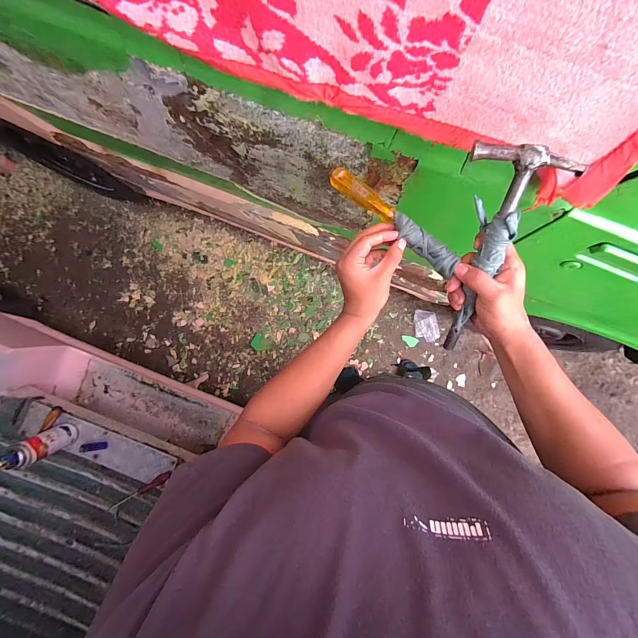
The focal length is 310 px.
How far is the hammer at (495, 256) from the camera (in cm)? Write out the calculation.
Edges: (580, 164), (443, 348)
True span parallel to the image plane ≈ 27.1 cm
Span in the image = √((580 - 443)² + (348 - 164)²) = 229 px
Depth = focal length · true span / span in the image = 310 · 27.1 / 229 = 36.7 cm
